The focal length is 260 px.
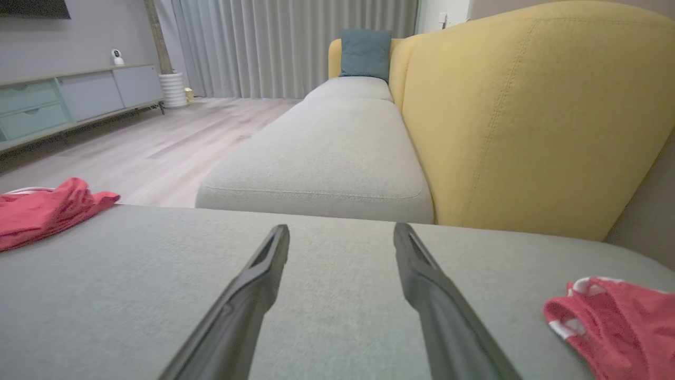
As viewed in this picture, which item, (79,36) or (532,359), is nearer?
(532,359)

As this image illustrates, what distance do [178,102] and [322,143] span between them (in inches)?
122.38

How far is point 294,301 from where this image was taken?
0.261 meters

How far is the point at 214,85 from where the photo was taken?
3.560 m

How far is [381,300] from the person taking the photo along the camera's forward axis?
26.3cm

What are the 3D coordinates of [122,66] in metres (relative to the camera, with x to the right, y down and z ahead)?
(-1.911, -1.285, 2.217)

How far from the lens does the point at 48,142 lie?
1.997 m

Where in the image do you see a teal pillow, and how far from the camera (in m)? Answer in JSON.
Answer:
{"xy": [366, 53], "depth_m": 2.364}

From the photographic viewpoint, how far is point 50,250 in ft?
1.107

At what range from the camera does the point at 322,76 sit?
3.411m

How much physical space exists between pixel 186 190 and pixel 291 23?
2.864 m

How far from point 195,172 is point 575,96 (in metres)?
1.614

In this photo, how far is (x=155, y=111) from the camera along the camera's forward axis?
2933 mm

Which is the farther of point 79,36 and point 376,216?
point 79,36

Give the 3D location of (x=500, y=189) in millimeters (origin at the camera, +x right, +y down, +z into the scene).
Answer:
(285, -38, 452)

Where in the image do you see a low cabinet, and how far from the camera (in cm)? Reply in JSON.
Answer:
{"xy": [63, 100], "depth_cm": 176.8}

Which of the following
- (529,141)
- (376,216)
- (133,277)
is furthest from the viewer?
(376,216)

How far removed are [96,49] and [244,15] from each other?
165.5cm

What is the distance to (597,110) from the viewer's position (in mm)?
361
